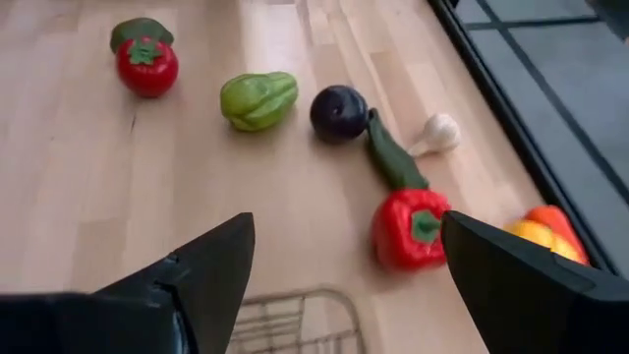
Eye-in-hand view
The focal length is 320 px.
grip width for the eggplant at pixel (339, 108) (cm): 7
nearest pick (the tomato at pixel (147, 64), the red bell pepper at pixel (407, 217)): red bell pepper
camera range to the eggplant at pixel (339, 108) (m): 0.36
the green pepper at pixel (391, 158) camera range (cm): 36
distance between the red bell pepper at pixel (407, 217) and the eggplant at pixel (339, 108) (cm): 15
